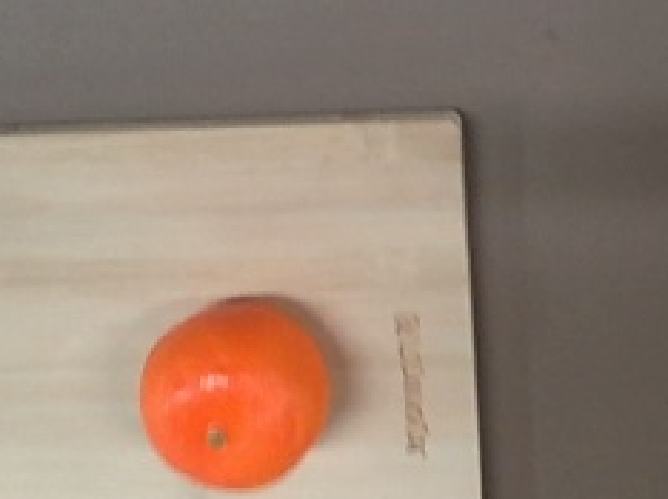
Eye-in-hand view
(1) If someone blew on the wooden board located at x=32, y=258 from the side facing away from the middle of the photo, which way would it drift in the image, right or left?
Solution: right
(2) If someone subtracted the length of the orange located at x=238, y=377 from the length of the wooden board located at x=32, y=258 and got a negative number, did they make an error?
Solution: yes
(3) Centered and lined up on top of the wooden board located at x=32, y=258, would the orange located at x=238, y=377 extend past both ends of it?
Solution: no
